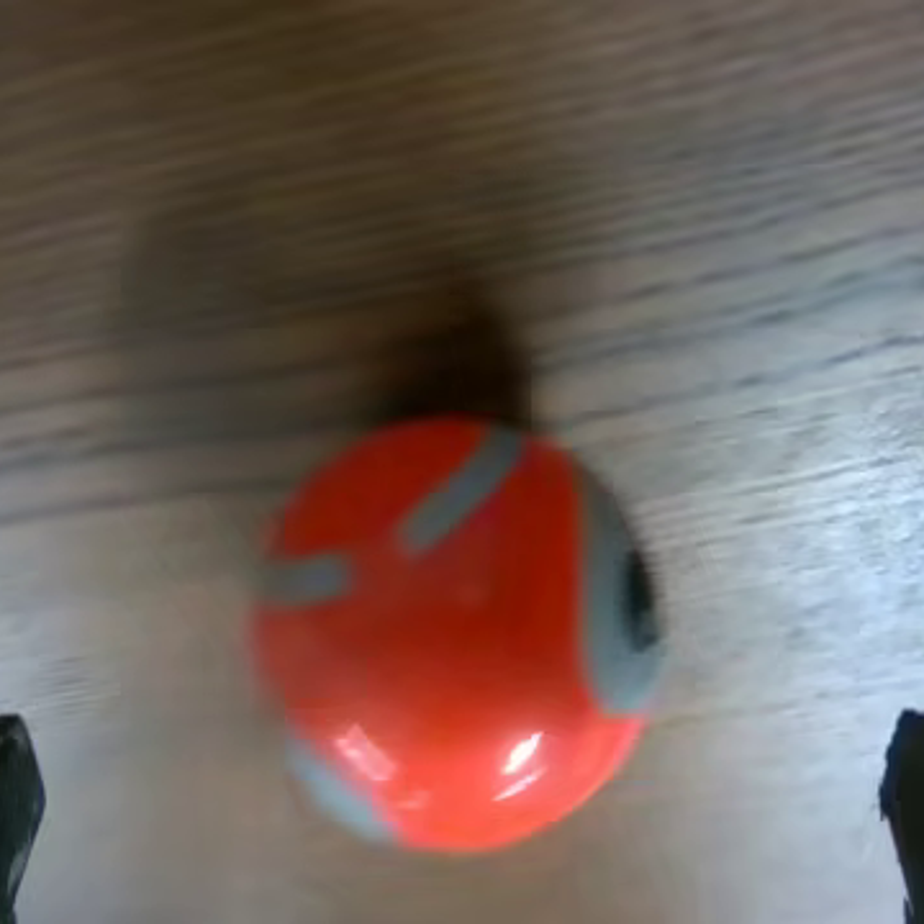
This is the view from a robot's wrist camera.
What is the separation between the fingertips and the red ball at 458,637? Use meters. Answer in a sentence.
Answer: It's 0.015m.
